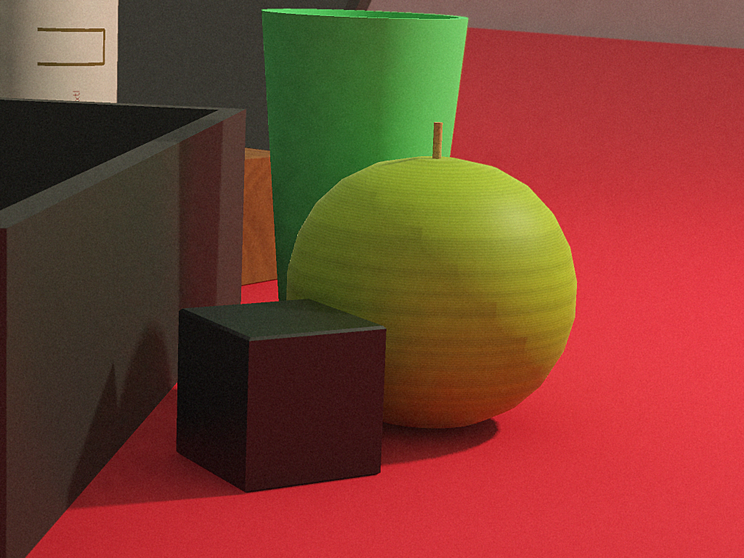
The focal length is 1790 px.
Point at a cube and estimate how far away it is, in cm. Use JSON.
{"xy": [280, 393], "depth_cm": 44.3}
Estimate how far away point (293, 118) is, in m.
0.553
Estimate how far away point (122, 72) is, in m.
1.138
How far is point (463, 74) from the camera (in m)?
2.075
